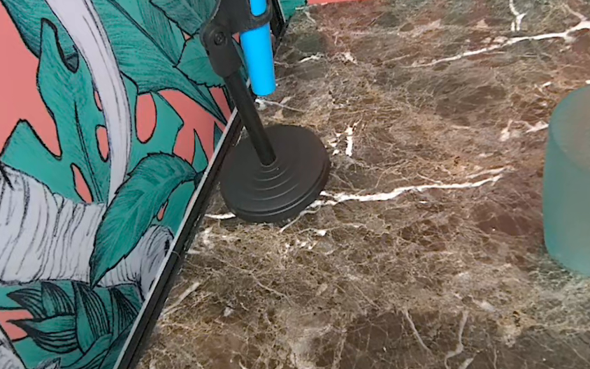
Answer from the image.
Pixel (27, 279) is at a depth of 36.5 cm.
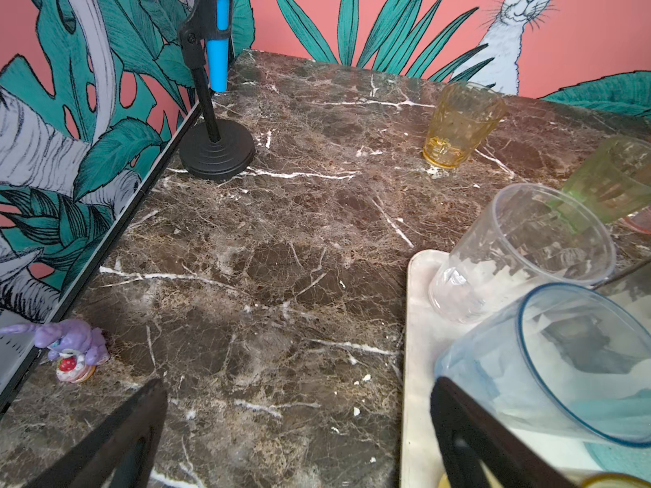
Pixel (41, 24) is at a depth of 23.2 cm.
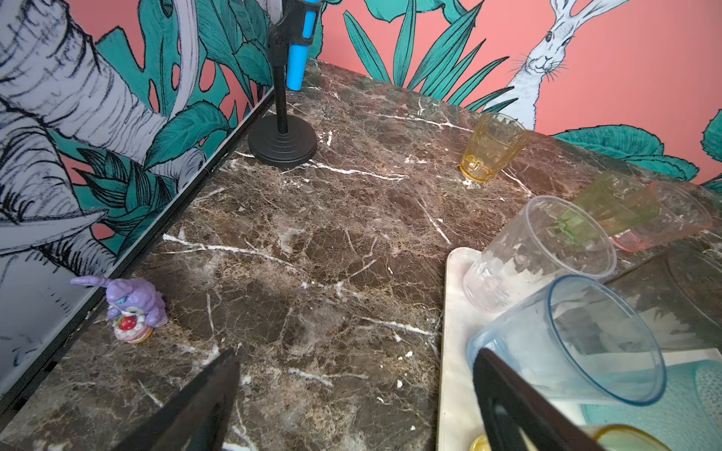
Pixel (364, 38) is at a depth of 57.2 cm.
